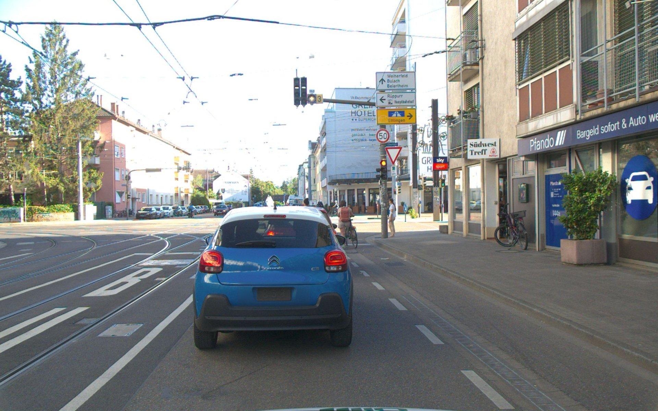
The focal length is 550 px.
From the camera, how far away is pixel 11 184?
55.6 m

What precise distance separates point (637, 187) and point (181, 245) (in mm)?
15163

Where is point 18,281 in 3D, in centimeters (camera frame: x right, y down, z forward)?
(-652, 155, 1142)

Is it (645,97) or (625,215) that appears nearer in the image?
(645,97)

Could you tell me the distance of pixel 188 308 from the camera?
27.3 feet

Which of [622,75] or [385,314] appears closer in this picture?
[385,314]

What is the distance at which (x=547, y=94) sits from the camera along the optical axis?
13.1 metres

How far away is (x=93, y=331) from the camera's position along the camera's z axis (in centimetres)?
686

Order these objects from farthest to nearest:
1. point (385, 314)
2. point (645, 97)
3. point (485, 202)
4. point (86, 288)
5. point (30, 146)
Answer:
point (30, 146)
point (485, 202)
point (86, 288)
point (645, 97)
point (385, 314)

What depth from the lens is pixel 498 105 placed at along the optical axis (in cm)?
1771

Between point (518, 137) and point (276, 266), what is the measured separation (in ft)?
36.3

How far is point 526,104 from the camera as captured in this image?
14310mm

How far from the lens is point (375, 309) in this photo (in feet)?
27.2

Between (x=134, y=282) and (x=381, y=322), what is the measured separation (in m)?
5.77

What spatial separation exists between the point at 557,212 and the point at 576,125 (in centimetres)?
287

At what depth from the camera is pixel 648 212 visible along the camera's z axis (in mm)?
10588

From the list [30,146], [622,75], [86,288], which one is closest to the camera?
[86,288]

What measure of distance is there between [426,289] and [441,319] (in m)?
2.58

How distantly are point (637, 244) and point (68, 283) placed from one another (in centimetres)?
1123

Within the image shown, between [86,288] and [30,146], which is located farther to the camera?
[30,146]

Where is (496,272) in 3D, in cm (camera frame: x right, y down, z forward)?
(322, 133, 1103)

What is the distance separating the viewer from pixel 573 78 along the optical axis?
39.1 ft

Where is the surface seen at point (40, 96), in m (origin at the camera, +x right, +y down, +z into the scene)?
(-29.96, -10.29, 56.35)
